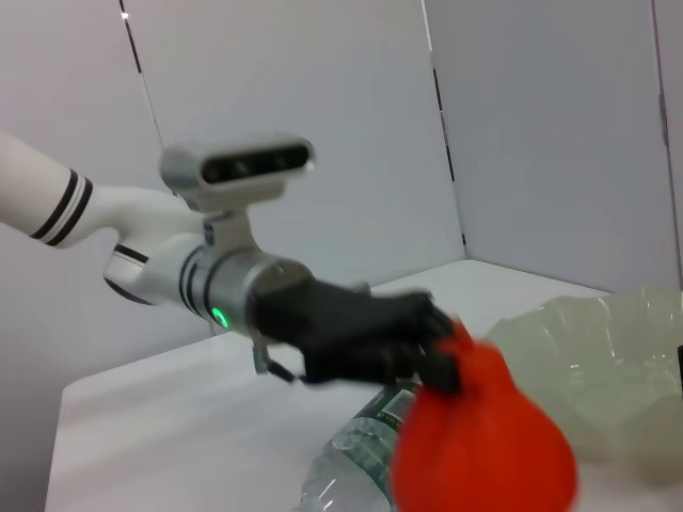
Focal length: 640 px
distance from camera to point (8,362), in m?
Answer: 0.821 meters or so.
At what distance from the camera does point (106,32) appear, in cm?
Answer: That's 79.1 centimeters.
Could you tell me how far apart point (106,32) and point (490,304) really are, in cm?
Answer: It's about 57.1 centimeters.
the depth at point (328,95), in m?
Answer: Approximately 0.894 meters.
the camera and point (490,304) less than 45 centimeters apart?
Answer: no
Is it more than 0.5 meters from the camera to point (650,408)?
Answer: no
